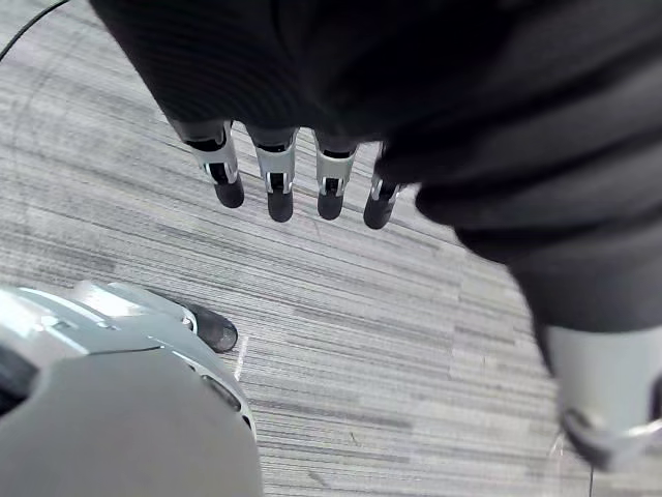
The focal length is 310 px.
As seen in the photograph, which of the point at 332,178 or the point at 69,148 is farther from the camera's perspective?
the point at 69,148

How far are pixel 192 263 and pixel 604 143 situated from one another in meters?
0.603

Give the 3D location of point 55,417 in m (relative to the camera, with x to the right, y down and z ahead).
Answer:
(-0.075, 0.042, 0.082)

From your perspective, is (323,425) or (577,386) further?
(323,425)

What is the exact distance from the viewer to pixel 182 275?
1.827 feet

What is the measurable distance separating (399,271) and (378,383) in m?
0.239

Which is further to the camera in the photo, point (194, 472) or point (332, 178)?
point (332, 178)

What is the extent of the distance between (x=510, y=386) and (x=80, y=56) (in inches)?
43.73

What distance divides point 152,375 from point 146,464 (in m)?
0.056

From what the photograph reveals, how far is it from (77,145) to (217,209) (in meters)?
0.245

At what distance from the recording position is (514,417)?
29.11 inches

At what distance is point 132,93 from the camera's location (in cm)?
56.8

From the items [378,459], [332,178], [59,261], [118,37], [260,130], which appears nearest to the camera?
[118,37]

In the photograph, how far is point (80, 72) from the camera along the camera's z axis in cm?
54.5

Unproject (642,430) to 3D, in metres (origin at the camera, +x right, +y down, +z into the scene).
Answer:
(0.074, 0.042, 0.075)

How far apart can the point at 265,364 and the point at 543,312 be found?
58.0cm

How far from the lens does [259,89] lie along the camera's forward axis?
71 millimetres

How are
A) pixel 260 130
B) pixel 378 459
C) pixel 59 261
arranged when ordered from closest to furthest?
pixel 260 130, pixel 59 261, pixel 378 459

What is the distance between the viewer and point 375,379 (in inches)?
25.43

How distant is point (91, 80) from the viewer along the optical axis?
55.0 centimetres

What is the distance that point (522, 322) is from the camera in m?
0.779

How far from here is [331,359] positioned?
24.49 inches

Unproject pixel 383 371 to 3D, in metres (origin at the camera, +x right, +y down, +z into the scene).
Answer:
(0.092, 0.238, 0.653)
